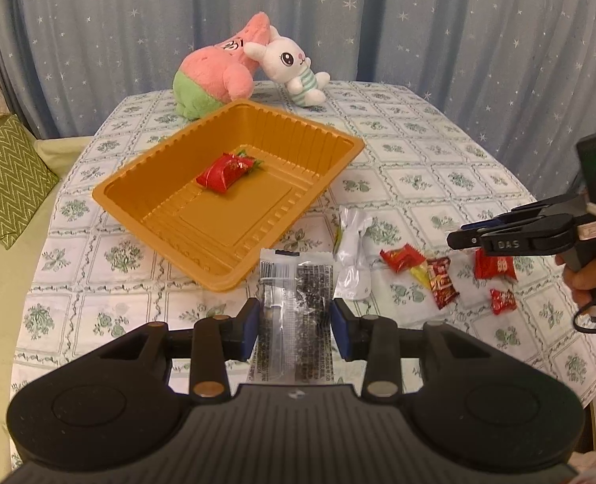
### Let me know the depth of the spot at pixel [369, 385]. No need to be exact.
The spot at pixel [369, 385] sits 63 millimetres from the camera.

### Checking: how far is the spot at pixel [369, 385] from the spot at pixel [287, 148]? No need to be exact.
The estimated distance from the spot at pixel [287, 148] to the spot at pixel [369, 385] is 390 millimetres.

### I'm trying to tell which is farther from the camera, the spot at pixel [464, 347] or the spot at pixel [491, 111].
Of the pair the spot at pixel [464, 347] and the spot at pixel [491, 111], the one farther out is the spot at pixel [491, 111].

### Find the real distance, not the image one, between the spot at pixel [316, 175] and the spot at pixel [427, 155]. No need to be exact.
The distance from the spot at pixel [316, 175] to the spot at pixel [427, 155] is 222 millimetres.

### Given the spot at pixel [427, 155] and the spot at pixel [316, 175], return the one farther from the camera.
Ranking the spot at pixel [427, 155] and the spot at pixel [316, 175] by depth, the farther comes out as the spot at pixel [427, 155].

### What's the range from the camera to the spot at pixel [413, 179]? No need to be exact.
The distance between the lens and the spot at pixel [413, 179] is 426 millimetres.

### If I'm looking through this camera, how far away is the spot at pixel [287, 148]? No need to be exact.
The spot at pixel [287, 148] lies at roughly 413 millimetres from the camera.

